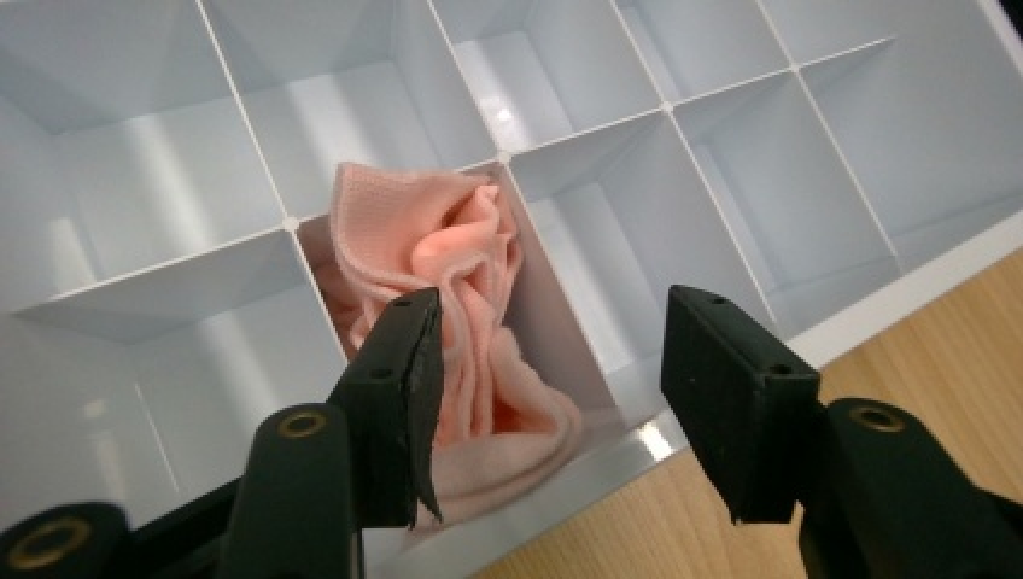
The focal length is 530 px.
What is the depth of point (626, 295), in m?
0.206
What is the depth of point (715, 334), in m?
0.075
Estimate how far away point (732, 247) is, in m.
0.163
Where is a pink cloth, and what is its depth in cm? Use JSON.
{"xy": [423, 232], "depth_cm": 14.4}
